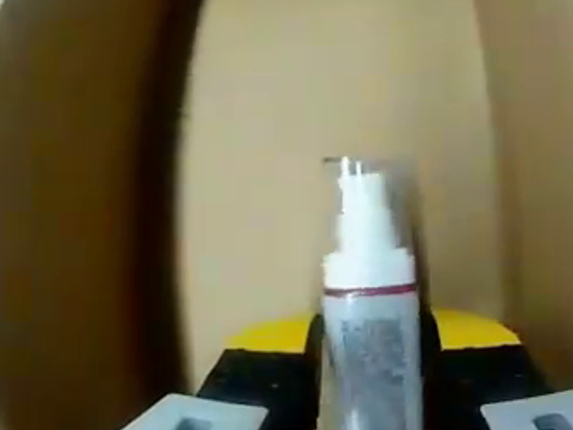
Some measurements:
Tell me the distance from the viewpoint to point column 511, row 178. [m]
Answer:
0.109 meters
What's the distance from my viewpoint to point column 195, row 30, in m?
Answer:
0.148 meters
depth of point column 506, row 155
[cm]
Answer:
11.1 centimeters
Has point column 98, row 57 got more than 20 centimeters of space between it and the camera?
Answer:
no
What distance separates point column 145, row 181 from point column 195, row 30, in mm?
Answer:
71 millimeters
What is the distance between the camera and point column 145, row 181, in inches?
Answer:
5.9 inches
